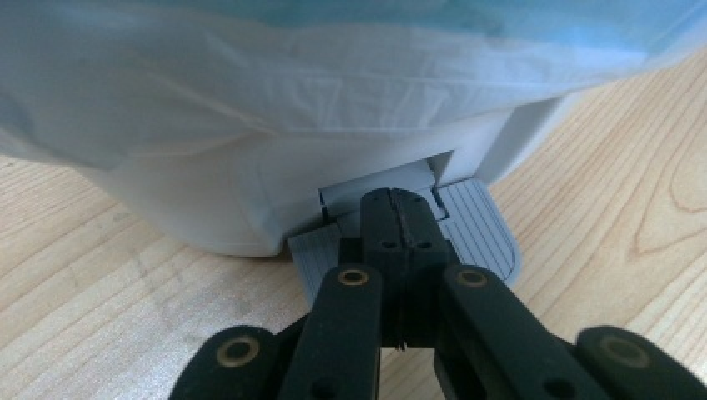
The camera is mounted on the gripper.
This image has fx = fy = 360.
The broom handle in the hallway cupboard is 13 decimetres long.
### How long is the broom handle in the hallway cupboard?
13 decimetres

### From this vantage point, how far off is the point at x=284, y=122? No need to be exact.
4 centimetres.

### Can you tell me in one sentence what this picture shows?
A black robotic gripper is reaching toward a ridged grey pedal at the base of a white bin with a plastic bag draped over it, on a wood-grain floor.

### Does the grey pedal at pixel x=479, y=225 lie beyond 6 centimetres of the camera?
Yes.

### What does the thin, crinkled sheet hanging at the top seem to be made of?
Thin plastic

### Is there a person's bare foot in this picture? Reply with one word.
No

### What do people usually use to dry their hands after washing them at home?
A towel

